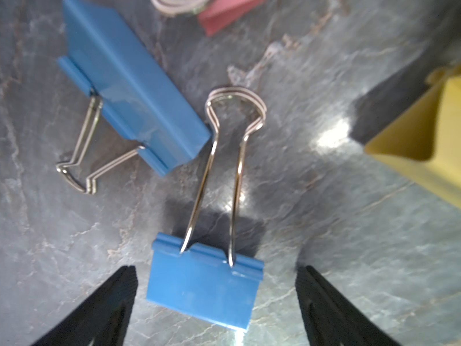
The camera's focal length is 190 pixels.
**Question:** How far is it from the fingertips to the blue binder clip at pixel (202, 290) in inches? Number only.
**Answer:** 0.3

